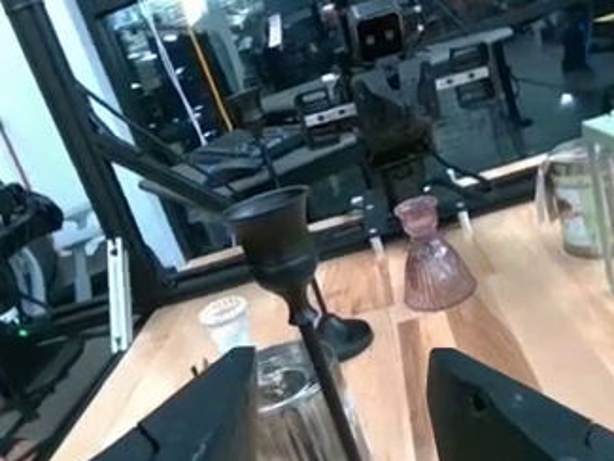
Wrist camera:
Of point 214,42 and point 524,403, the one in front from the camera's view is point 524,403.
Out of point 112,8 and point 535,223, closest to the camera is point 535,223.
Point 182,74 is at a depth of 2.91 metres.
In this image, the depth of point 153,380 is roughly 0.61 metres.
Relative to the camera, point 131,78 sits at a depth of 2.84 metres.
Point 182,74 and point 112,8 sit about 0.41 metres from each other.
